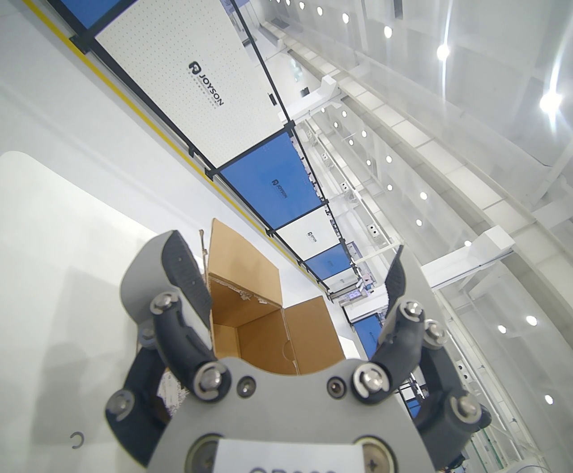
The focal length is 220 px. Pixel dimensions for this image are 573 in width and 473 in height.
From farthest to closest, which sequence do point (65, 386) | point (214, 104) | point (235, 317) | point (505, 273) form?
point (505, 273)
point (214, 104)
point (235, 317)
point (65, 386)

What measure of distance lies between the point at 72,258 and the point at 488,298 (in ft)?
24.221

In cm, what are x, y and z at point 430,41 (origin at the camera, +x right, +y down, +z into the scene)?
(276.3, -389.9, 390.5)

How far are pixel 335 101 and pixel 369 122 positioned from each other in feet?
4.456

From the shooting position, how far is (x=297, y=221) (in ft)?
11.818

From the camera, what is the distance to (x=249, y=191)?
2917 millimetres

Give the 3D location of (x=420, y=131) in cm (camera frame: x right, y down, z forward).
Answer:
(324.0, -266.9, 525.7)

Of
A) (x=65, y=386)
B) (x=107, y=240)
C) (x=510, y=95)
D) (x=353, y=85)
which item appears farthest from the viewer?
(x=353, y=85)

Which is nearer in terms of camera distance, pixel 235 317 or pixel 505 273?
pixel 235 317

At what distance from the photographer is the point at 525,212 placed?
12.654 ft

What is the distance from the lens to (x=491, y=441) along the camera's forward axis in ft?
16.113

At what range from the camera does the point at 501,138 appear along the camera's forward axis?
3.716 m

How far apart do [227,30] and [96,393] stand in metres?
2.336

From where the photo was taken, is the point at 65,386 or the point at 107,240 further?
the point at 107,240

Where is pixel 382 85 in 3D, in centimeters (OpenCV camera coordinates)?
(249.3, -418.4, 571.9)

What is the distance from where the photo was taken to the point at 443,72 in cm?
405.1

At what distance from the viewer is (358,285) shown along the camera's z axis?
5896mm

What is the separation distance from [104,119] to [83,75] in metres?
0.362

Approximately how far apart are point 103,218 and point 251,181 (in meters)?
2.501

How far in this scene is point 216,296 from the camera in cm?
45.0

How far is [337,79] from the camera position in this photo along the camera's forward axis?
6681 mm

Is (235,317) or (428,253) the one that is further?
(428,253)

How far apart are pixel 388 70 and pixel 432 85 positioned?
139.0 centimetres
